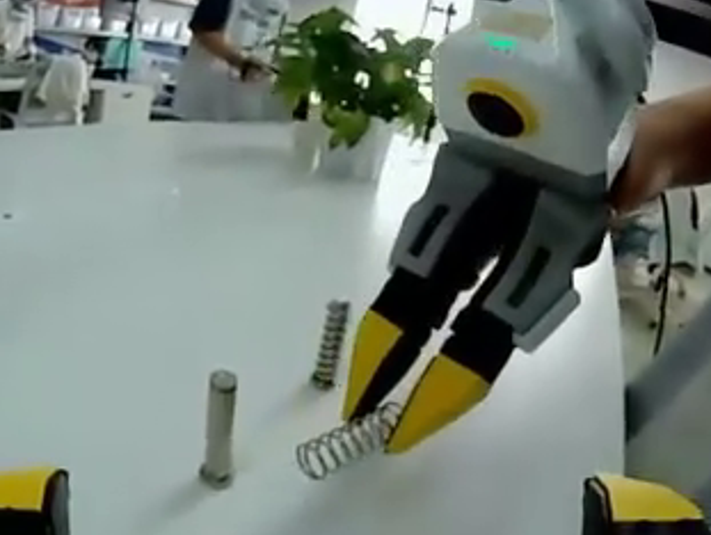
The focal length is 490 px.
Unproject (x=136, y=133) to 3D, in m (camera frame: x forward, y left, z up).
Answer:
(1.021, 0.514, 0.313)

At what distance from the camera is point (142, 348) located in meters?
0.281

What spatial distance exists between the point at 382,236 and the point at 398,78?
0.374 metres

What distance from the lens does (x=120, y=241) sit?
0.429 metres

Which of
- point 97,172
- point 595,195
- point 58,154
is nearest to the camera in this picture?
point 595,195

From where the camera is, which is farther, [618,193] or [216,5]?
[216,5]

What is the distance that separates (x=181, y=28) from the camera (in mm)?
4279

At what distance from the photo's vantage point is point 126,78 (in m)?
3.432

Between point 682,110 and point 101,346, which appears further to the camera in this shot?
point 101,346

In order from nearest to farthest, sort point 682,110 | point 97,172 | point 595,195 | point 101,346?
point 595,195 → point 682,110 → point 101,346 → point 97,172

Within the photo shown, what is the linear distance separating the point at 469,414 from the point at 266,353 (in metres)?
0.137

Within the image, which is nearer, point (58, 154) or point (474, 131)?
point (474, 131)

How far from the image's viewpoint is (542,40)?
13.8 cm

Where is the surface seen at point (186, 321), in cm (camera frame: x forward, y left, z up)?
(32.6, 11.9, -3.9)

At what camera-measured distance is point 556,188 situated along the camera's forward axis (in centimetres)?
18.4

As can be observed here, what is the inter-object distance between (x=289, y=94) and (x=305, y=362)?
72.2cm

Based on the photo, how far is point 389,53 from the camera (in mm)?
821

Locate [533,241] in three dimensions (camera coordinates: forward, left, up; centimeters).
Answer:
(18.4, -7.2, 1.0)

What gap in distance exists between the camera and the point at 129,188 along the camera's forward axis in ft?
1.987

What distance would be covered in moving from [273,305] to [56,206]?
1.049 feet

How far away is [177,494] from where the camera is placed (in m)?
0.186

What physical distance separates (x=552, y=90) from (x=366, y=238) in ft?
1.480

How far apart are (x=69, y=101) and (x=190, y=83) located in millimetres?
1334
